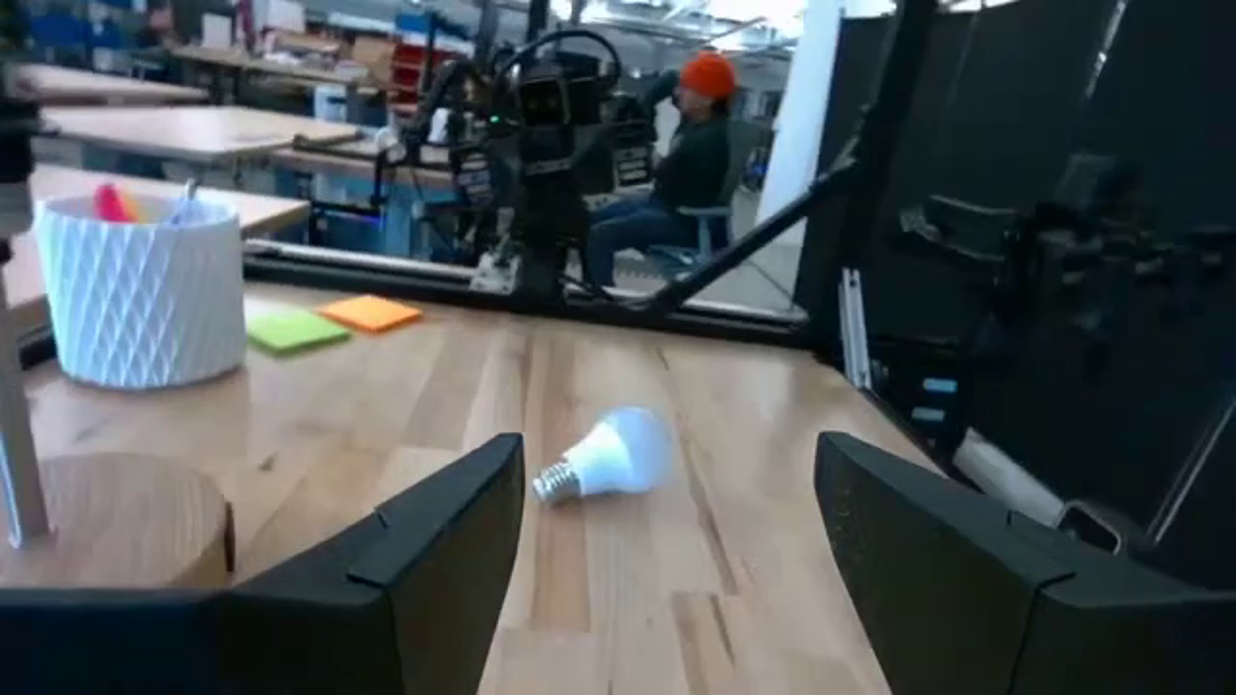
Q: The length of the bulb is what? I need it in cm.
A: 7.5
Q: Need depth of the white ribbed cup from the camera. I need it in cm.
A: 42.4
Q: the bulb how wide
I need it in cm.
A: 4.8
